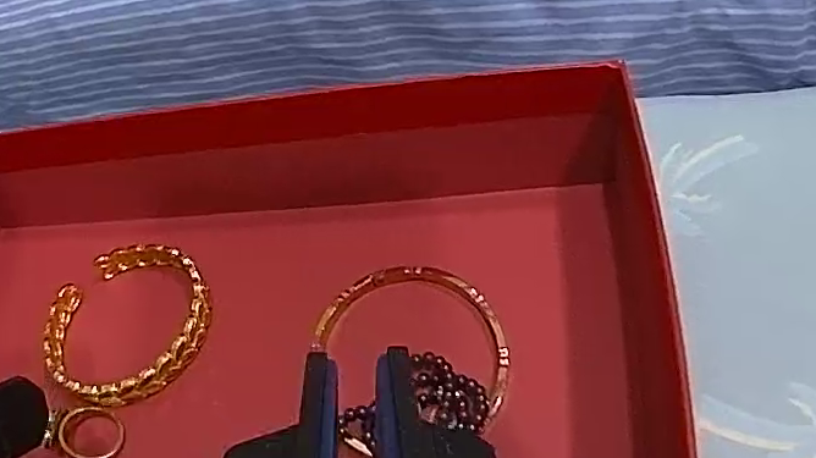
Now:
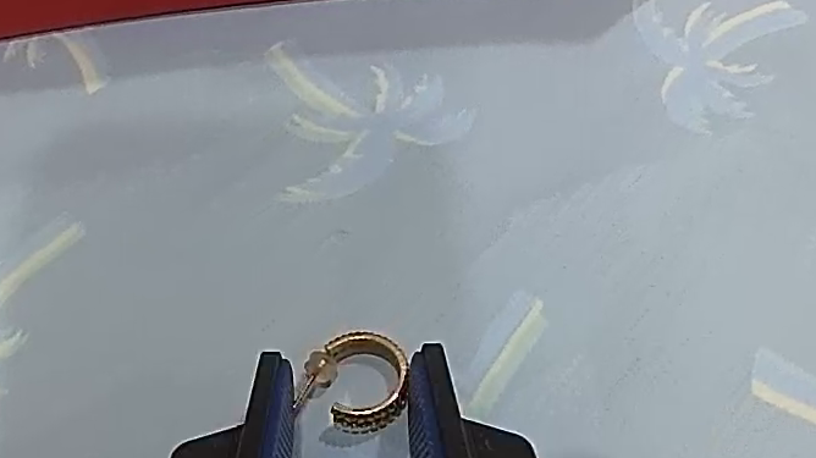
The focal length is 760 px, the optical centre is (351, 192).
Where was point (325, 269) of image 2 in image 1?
out of view
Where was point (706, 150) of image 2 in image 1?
out of view
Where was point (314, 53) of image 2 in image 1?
out of view
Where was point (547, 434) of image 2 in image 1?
out of view
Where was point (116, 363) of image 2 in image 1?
out of view
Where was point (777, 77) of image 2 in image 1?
out of view
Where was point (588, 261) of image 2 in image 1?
out of view
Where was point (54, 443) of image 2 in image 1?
out of view
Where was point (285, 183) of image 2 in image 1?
out of view
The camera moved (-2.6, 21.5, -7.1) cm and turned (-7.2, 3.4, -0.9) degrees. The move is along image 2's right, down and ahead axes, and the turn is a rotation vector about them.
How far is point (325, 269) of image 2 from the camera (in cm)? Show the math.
Match in image 1: out of view, so can't triangulate
Estimated depth ≈ 14.6 cm
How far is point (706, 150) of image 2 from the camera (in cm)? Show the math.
Match in image 1: out of view, so can't triangulate
Estimated depth ≈ 14.4 cm
